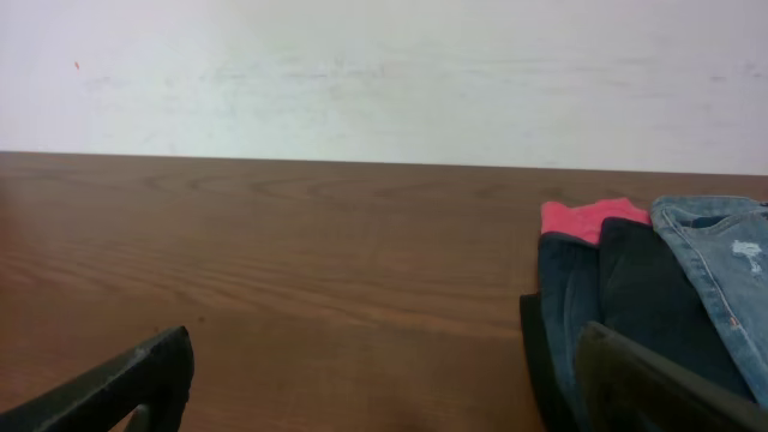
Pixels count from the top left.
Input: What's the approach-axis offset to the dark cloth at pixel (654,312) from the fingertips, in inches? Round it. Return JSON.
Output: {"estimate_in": 6}
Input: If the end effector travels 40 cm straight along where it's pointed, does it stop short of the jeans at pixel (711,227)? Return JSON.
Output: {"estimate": false}
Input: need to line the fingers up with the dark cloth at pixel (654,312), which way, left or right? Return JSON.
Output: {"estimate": "right"}
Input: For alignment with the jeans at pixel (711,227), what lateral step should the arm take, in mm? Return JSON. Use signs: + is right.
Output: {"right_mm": 306}
